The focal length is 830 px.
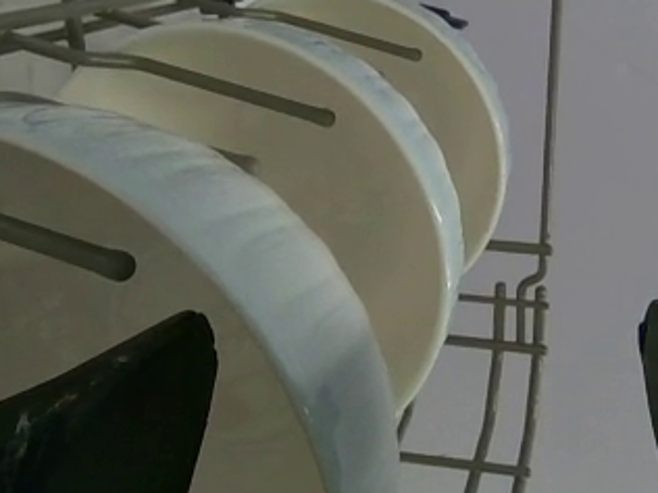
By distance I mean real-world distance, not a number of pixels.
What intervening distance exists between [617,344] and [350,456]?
41.8 cm

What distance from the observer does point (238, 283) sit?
116 mm

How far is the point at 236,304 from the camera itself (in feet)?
0.374

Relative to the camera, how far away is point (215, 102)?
19.8cm

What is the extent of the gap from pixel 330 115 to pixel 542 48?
31.9cm

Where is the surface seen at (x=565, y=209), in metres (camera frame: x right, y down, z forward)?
(0.143, -0.023, 0.486)

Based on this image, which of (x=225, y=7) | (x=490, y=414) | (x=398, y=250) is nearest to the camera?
(x=398, y=250)

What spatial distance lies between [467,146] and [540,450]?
330mm

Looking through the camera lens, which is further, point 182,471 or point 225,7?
point 225,7

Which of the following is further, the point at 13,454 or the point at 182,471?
the point at 182,471

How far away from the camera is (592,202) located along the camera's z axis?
1.575 feet

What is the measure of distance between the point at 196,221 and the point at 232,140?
82 millimetres

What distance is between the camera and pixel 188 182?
126 millimetres

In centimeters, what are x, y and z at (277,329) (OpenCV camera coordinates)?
(-0.7, 1.1, 11.6)

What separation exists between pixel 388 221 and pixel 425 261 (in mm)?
13

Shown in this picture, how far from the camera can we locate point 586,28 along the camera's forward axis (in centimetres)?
45.6

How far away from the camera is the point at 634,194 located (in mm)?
471

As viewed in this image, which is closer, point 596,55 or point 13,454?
point 13,454

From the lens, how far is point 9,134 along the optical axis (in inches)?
4.92

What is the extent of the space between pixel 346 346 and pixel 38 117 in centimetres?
5.7

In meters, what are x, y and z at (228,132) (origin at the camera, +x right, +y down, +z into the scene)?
(-0.023, -0.027, 0.199)

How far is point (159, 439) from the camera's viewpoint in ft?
0.420

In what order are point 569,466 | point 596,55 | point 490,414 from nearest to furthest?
point 490,414 → point 596,55 → point 569,466
